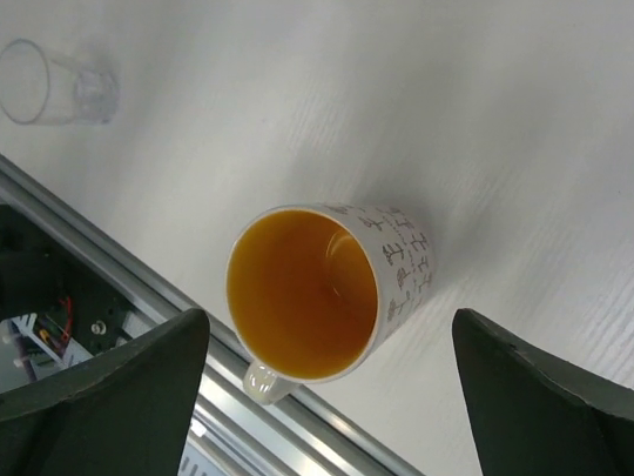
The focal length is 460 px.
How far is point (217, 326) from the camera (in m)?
0.395
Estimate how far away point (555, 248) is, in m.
0.283
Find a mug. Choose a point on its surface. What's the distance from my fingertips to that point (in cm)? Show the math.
Where the fingertips would meet: pixel (328, 315), depth ≈ 14.9 cm
Mug: pixel (325, 279), depth ≈ 32.9 cm
Ahead = object depth − fingertip depth = 32.9 − 14.9 = 18.0 cm
Right of the fingertips ≈ -0.7 cm
Down from the fingertips ≈ -0.2 cm
Total distance = √(ahead² + right² + down²) = √(18.0² + (-0.7)² + (-0.2)²) = 18.0 cm
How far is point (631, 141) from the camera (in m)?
0.261
